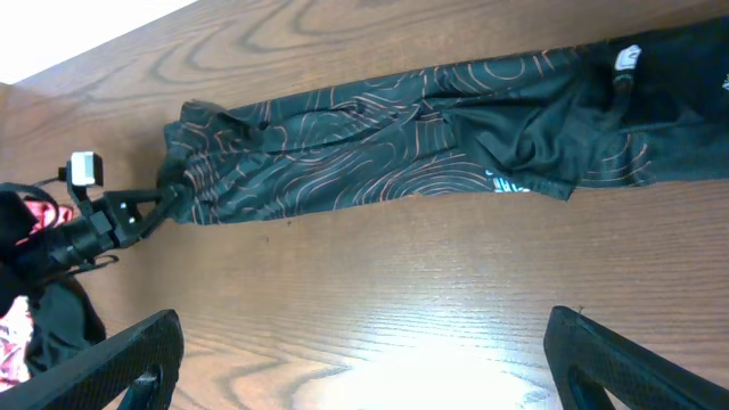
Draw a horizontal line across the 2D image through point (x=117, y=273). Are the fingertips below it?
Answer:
Yes.
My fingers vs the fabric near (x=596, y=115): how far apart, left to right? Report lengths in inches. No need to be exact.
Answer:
From here, 7 in to the right.
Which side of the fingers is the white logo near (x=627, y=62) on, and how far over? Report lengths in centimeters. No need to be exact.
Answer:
About 19 cm to the right, I think.
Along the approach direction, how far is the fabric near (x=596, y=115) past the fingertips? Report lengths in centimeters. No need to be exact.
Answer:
About 21 cm.
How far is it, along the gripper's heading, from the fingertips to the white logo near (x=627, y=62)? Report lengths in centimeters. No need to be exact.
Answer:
Still 22 cm.
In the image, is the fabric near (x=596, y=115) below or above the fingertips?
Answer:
In the image, the fabric near (x=596, y=115) is above the fingertips.
